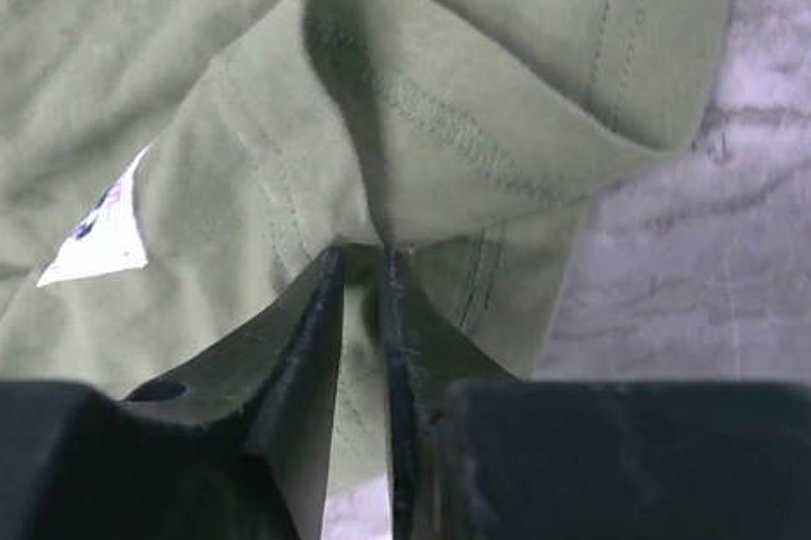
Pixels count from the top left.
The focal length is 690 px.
Prompt: How far from the camera would you say the small white label located at 105,243 is (cm)? Leave out the unit.
Response: 17.4

Prompt: How far from the camera would you say the green cloth located at 398,6 is (cm)? Leave out the unit.
Response: 13.5

Prompt: The small white label located at 105,243 sits on which side of the fingers, left or right?
Response: left

Prompt: How far must the arm move sideways so the gripper is aligned with the green cloth located at 398,6 (cm)?
Response: right by 0.8

